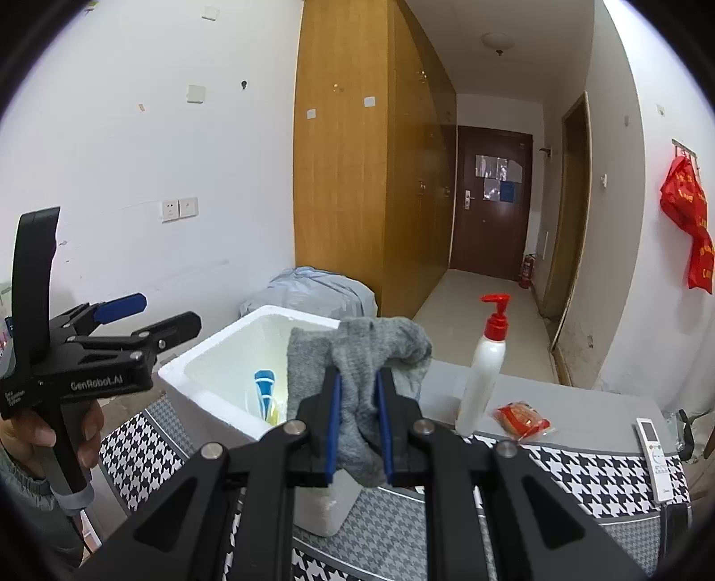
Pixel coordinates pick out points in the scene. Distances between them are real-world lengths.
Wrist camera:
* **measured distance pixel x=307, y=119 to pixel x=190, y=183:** 0.79 meters.
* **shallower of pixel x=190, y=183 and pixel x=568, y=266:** Pixel x=190, y=183.
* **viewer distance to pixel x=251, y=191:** 1.23 meters.
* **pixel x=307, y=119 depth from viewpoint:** 1.29 meters.
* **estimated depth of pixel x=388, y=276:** 1.56 meters.
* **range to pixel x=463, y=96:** 2.72 meters.
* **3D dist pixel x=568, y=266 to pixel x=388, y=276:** 1.90 meters.
